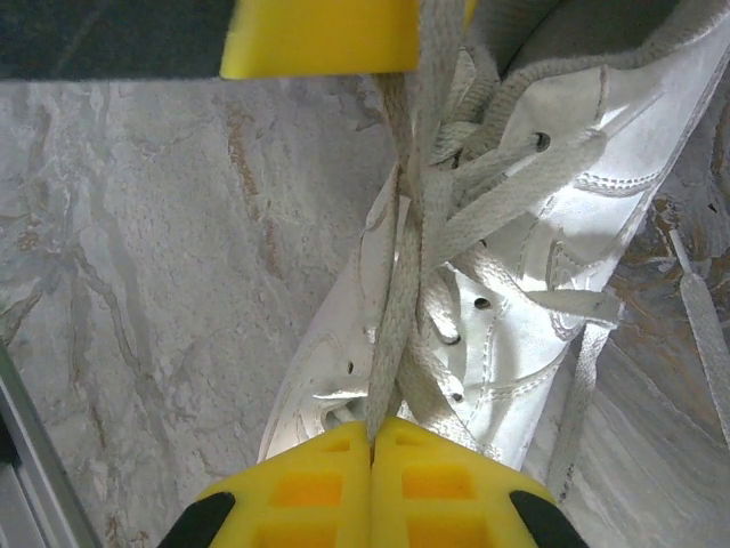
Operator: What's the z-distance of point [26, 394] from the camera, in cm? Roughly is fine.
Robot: ~28 centimeters
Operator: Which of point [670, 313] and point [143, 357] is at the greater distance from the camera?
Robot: point [143, 357]
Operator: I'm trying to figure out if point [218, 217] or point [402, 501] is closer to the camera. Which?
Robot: point [402, 501]
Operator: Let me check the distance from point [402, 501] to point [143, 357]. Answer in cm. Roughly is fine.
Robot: ~23 centimeters
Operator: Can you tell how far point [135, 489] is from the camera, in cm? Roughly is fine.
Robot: ~23 centimeters
